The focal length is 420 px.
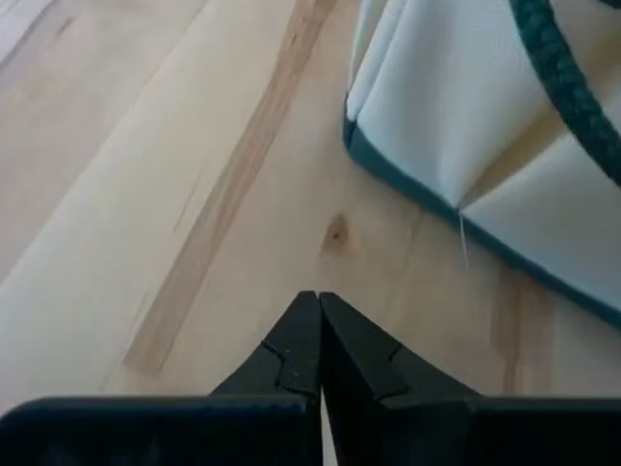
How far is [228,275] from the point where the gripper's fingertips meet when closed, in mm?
40

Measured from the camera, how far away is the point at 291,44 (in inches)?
7.52

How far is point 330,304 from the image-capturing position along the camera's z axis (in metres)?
0.097

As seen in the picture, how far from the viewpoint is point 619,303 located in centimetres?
14.3

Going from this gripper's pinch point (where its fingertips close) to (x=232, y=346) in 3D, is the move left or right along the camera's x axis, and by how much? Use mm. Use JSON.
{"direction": "left", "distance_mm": 26}

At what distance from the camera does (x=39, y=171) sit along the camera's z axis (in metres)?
0.137

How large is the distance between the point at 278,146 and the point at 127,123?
2.28 inches

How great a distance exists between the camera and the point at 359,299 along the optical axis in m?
0.143

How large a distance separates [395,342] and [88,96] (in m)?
0.146

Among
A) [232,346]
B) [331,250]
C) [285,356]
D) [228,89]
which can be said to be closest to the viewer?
[285,356]

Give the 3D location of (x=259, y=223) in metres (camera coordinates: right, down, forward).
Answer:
(-0.018, -0.003, 0.147)

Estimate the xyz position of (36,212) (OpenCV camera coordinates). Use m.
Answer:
(-0.090, -0.007, 0.131)

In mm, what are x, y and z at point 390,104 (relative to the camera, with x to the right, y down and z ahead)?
(25, -41, 135)

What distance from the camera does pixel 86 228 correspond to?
13.2 centimetres

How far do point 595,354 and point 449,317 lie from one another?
55 mm

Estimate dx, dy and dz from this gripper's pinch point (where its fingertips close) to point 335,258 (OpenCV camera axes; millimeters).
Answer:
(6, -11, 38)

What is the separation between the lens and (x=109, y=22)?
17.4 cm

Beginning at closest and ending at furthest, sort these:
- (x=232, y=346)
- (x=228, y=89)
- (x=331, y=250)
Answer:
(x=232, y=346)
(x=331, y=250)
(x=228, y=89)

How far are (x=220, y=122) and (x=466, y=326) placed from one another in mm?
118

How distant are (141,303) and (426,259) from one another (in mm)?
99

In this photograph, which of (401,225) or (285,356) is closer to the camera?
(285,356)

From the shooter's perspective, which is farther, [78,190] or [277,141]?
[277,141]

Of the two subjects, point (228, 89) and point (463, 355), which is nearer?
point (463, 355)

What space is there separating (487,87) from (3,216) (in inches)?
5.87

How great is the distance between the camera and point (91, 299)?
0.403 ft

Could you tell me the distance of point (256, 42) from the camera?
18.7cm

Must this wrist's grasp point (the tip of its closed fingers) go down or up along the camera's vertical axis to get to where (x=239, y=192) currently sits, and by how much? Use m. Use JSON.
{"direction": "up", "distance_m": 0.035}
